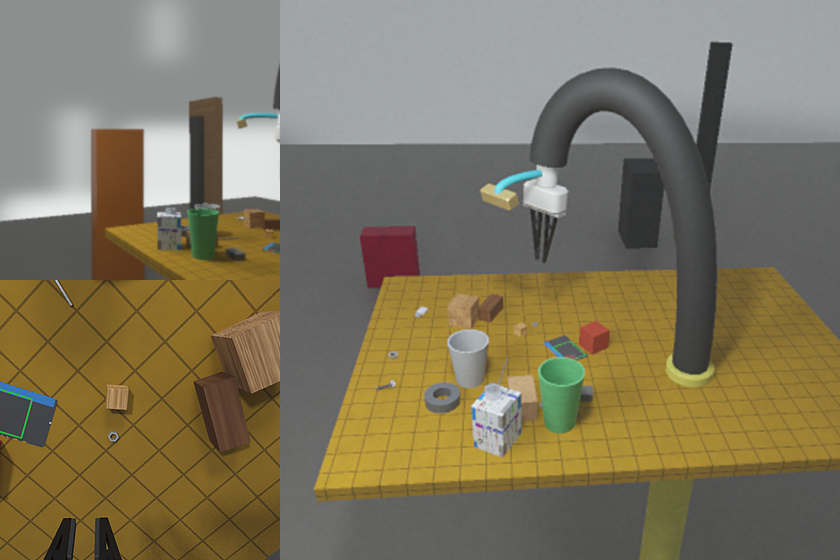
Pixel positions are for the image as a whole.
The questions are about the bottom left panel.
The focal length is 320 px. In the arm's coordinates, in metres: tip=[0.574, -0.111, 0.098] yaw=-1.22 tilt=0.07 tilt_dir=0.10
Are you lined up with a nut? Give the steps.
Nut: at (113, 438)
Going straight down, the gripper lands at: (90, 424)
Error right in the picture ≈ 0.023 m
Error up in the picture ≈ -0.016 m
Picture right, in the arm's axes = (cos(yaw), sin(yaw)) = (cos(-1.22), sin(-1.22)) = (0.344, -0.939)
Picture up, in the arm's axes = (-sin(yaw), cos(yaw)) = (0.939, 0.344)
Move = error right · picture right + error up · picture up = 0.023 · (0.344, -0.939) + (-0.016) · (0.939, 0.344) = (-0.007, -0.027) m
New position = tip + move = (0.574, -0.111) + (-0.007, -0.027) = (0.567, -0.138) m
Distance to move = √((-0.007)² + (-0.027)²) = 0.028 m
Lined up (within 0.02 m)? 0.028 ≥ 0.02, so no
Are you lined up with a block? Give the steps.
Block: at (116, 397)
Going straight down, the gripper lands at: (90, 424)
Error right in the picture ≈ 0.027 m
Error up in the picture ≈ 0.032 m
Picture right, in the arm's axes = (cos(yaw), sin(yaw)) = (cos(-1.22), sin(-1.22)) = (0.344, -0.939)
Picture up, in the arm's axes = (-sin(yaw), cos(yaw)) = (0.939, 0.344)
Move = error right · picture right + error up · picture up = 0.027 · (0.344, -0.939) + 0.032 · (0.939, 0.344) = (0.039, -0.014) m
New position = tip + move = (0.574, -0.111) + (0.039, -0.014) = (0.613, -0.125) m
Distance to move = √(0.039² + (-0.014)²) = 0.041 m
Lined up (within 0.02 m)? 0.041 ≥ 0.02, so no
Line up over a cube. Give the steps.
Cube: at (258, 349)
Going straight down, the gripper lands at: (90, 424)
Error right in the picture ≈ 0.141 m
Error up in the picture ≈ 0.076 m
Picture right, in the arm's axes = (cos(yaw), sin(yaw)) = (cos(-1.22), sin(-1.22)) = (0.344, -0.939)
Picture up, in the arm's axes = (-sin(yaw), cos(yaw)) = (0.939, 0.344)
Move = error right · picture right + error up · picture up = 0.141 · (0.344, -0.939) + 0.076 · (0.939, 0.344) = (0.120, -0.106) m
New position = tip + move = (0.574, -0.111) + (0.120, -0.106) = (0.694, -0.217) m
Distance to move = √(0.120² + (-0.106)²) = 0.160 m
Already lined up (within 0.02 m)? 0.160 ≥ 0.02, so no
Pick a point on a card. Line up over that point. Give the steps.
Card: at (8, 411)
Going straight down, the gripper lands at: (90, 424)
Error right in the picture ≈ -0.081 m
Error up in the picture ≈ 0.017 m
Picture right, in the arm's axes = (cos(yaw), sin(yaw)) = (cos(-1.22), sin(-1.22)) = (0.344, -0.939)
Picture up, in the arm's axes = (-sin(yaw), cos(yaw)) = (0.939, 0.344)
Move = error right · picture right + error up · picture up = -0.081 · (0.344, -0.939) + 0.017 · (0.939, 0.344) = (-0.012, 0.082) m
New position = tip + move = (0.574, -0.111) + (-0.012, 0.082) = (0.562, -0.029) m
Distance to move = √((-0.012)² + 0.082²) = 0.083 m
Already lined up (within 0.02 m)? 0.083 ≥ 0.02, so no
